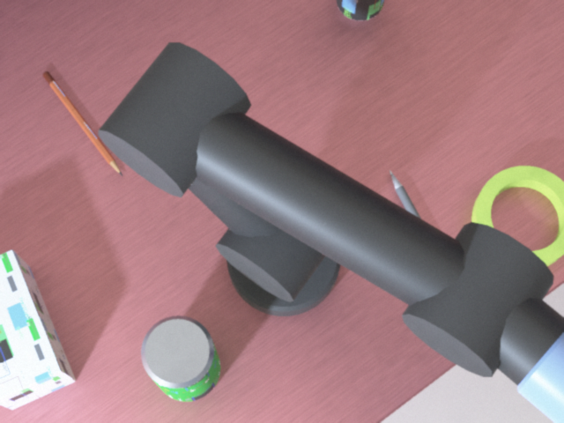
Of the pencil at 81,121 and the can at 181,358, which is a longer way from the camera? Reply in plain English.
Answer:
It would be the pencil.
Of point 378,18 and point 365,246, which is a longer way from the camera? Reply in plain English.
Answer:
It would be point 378,18.
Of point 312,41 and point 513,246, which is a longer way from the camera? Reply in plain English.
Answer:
It would be point 312,41.
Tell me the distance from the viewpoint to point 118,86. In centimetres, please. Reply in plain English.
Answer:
Looks like 118.8 cm.
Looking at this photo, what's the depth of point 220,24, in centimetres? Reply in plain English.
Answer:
120.8 cm, roughly.
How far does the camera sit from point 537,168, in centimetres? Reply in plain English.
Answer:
It's roughly 113.9 cm from the lens.
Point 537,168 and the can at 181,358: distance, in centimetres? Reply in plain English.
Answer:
I'd say 42.4 cm.
